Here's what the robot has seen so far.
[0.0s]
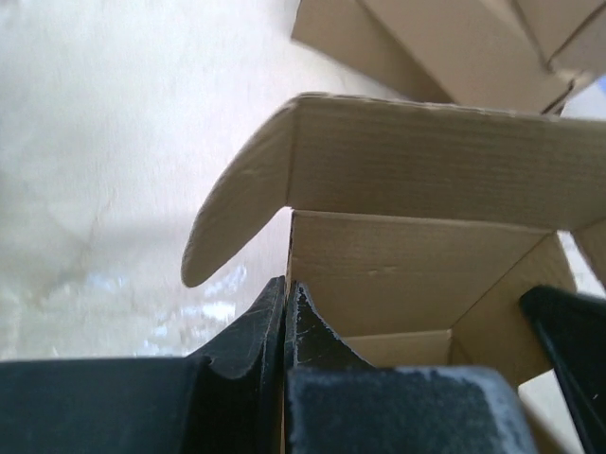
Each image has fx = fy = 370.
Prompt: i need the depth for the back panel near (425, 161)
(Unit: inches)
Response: 4.0

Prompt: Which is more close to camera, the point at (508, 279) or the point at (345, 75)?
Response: point at (508, 279)

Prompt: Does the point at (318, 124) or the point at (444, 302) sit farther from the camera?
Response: point at (444, 302)

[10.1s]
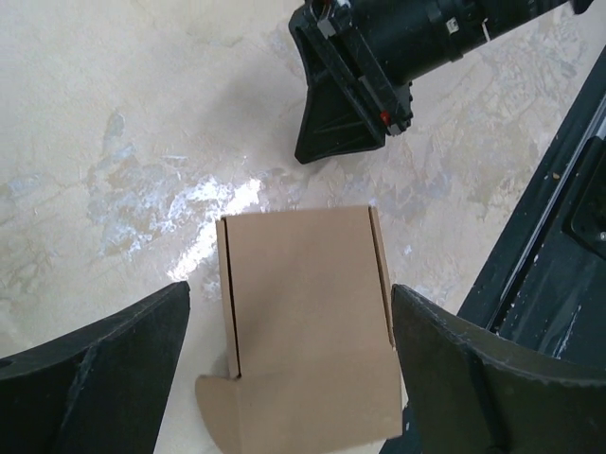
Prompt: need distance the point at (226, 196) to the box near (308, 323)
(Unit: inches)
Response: 5.0

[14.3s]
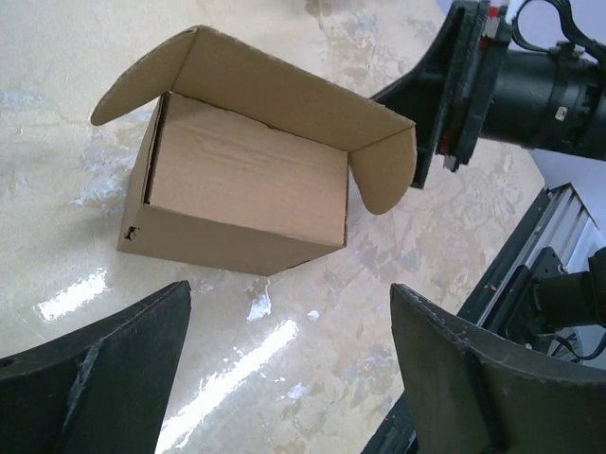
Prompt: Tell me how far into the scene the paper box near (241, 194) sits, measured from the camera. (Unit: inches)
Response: 7.2

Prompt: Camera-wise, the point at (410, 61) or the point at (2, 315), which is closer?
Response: point at (2, 315)

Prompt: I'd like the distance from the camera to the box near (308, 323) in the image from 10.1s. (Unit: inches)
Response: 9.5

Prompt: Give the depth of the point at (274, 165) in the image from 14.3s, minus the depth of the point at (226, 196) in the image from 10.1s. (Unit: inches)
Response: -4.2

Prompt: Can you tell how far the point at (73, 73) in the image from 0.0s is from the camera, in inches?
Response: 11.0

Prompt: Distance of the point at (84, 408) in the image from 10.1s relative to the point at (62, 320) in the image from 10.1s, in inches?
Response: 8.8

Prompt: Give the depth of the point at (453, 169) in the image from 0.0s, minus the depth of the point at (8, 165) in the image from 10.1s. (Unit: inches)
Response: -6.5

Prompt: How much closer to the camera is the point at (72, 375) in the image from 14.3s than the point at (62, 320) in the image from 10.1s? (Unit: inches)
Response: 7.4

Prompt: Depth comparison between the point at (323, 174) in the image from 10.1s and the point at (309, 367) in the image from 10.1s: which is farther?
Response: point at (323, 174) in the image from 10.1s

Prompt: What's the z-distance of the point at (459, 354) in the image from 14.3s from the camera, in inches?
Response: 3.2

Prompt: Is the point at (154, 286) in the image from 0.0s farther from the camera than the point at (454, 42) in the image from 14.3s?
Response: Yes.

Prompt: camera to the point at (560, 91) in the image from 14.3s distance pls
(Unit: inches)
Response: 8.3

